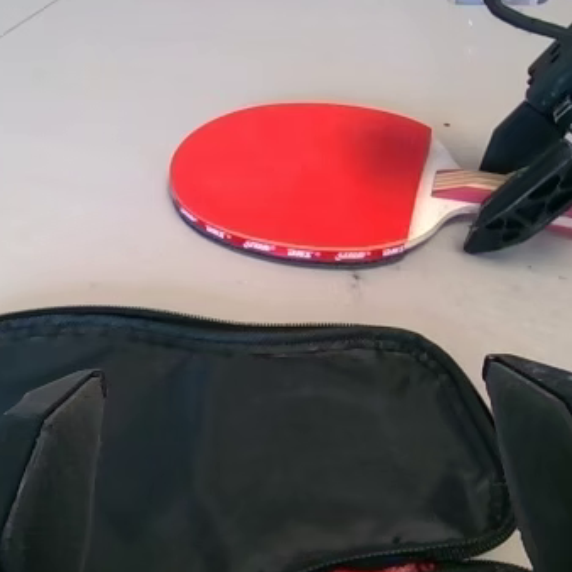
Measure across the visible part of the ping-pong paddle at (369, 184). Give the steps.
True size ≈ 19.1 cm
Opposite edges: (169, 178), (491, 189)
Size in the image = √((491 - 169)² + (189 - 178)²) = 322 px
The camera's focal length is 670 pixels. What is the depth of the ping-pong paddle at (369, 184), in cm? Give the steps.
Distance = focal length · true size / size in the image = 670 · 19.1 / 322 = 39.7 cm
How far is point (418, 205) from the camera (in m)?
0.391
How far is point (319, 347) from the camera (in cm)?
32.3
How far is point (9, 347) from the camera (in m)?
0.320
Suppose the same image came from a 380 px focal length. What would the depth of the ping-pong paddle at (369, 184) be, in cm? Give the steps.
Distance = focal length · true size / size in the image = 380 · 19.1 / 322 = 22.5 cm
